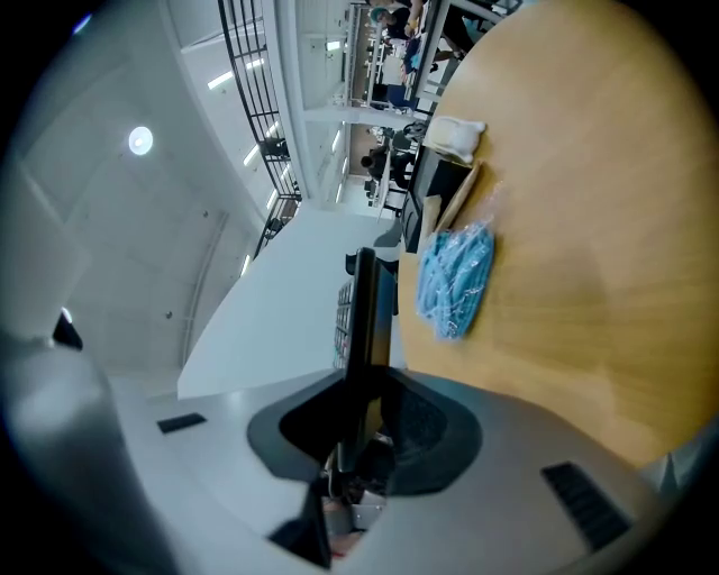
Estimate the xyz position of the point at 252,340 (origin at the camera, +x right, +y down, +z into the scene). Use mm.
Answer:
(-1495, 749, 2014)

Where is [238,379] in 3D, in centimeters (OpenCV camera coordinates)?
(-167.3, 126.4, 183.1)

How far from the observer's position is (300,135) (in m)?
2.87

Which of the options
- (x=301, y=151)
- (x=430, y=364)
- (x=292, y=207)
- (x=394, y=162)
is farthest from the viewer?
(x=292, y=207)

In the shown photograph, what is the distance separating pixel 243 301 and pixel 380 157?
2940 millimetres

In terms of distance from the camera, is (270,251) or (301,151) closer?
(270,251)

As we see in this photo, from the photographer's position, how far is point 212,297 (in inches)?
182.30

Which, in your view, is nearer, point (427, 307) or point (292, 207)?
point (427, 307)

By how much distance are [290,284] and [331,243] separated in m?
0.90

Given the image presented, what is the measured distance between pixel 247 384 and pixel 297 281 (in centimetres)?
159.4

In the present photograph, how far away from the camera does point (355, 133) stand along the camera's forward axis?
6.01 metres

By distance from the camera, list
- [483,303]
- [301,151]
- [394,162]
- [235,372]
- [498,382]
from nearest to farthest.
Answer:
1. [498,382]
2. [483,303]
3. [235,372]
4. [394,162]
5. [301,151]

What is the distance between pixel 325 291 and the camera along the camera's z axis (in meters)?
2.33

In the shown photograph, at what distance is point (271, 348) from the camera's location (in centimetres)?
201.5

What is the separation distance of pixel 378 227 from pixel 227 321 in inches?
109.51

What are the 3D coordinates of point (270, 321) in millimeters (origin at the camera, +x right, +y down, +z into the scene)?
(-1254, 490, 2121)

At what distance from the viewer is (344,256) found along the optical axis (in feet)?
8.32

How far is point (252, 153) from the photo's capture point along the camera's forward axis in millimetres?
4544

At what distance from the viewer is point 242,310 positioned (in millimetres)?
2123

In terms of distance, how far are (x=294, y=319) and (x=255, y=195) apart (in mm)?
6087

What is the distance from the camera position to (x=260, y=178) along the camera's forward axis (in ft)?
17.95

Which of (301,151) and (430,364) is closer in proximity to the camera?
(430,364)

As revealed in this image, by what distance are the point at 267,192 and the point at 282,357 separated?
7168mm
